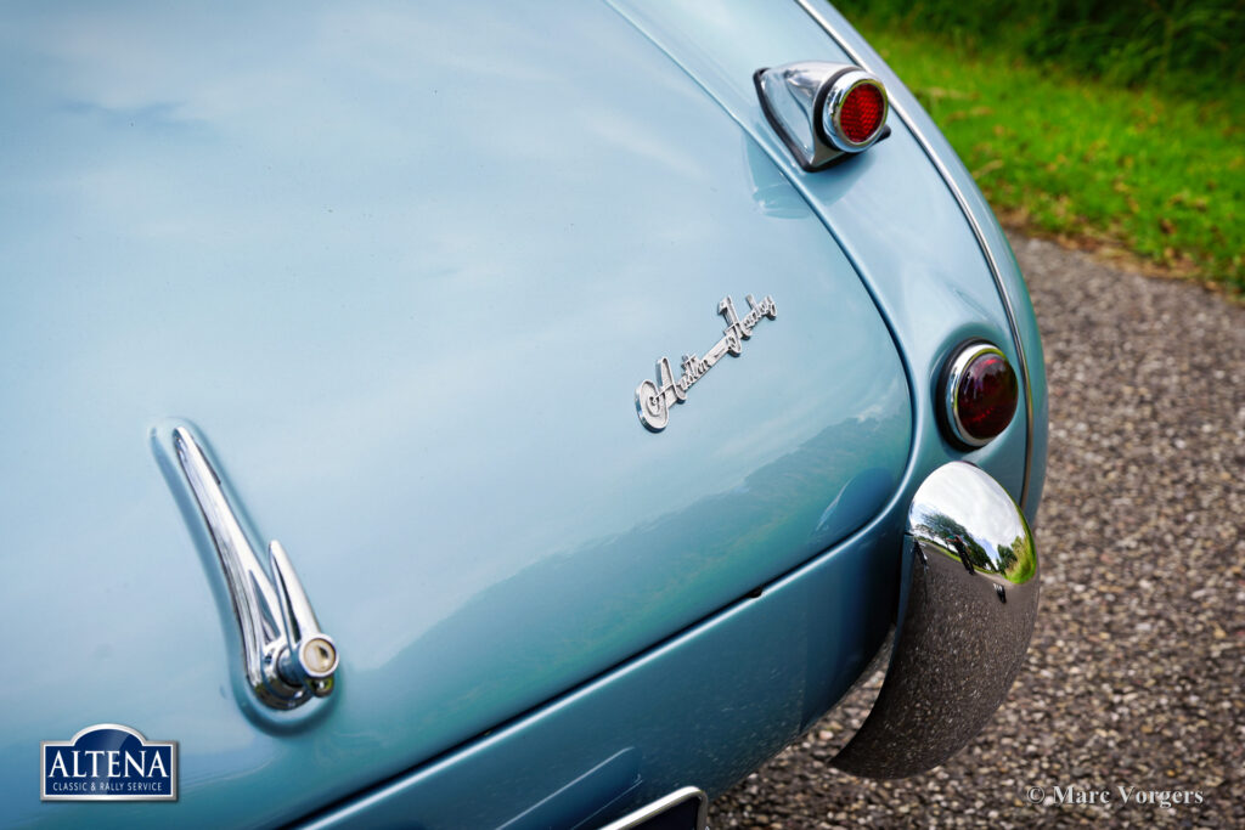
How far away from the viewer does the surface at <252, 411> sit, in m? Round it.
About 1.1 m.
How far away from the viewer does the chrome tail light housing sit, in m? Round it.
About 1.4 m.
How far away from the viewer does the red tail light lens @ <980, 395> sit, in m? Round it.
About 1.4 m.
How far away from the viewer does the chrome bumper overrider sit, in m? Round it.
About 1.3 m.
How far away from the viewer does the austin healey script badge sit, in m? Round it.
About 1.2 m.
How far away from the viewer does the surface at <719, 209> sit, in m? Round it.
About 1.3 m.
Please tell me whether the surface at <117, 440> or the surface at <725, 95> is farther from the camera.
It would be the surface at <725, 95>.
